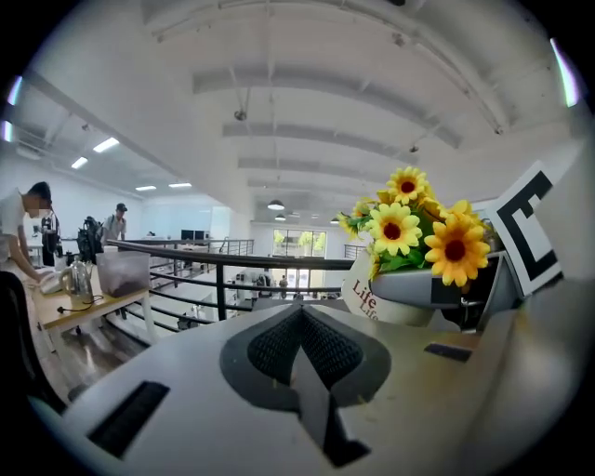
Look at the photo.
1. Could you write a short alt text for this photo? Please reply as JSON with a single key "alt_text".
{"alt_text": "Fisheye view of a bright indoor workspace with yellow artificial-looking flowers, a dark railing and people near a table"}
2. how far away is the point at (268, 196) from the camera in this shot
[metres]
6.80 m
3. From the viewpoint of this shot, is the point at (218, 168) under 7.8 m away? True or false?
True
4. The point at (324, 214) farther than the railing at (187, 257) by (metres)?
6.63 m
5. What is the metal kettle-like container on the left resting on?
It is resting on the wooden-topped table, next to a translucent plastic bin.
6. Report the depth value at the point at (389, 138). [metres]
2.76 m
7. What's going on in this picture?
A wide fisheye view from a gripper shows an upper-level workspace with a dark railing, a pot of yellow flowers on the right, and people around a table on the left.
